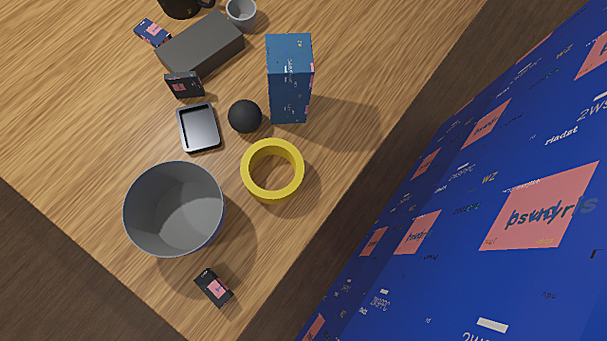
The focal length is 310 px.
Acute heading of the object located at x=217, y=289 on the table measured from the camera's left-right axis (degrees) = 44 deg
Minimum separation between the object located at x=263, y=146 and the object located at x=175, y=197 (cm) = 3.5 cm
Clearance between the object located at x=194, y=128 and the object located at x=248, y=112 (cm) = 2.4 cm
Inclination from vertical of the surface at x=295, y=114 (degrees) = 0 deg
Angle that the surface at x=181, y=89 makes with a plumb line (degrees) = 0 deg
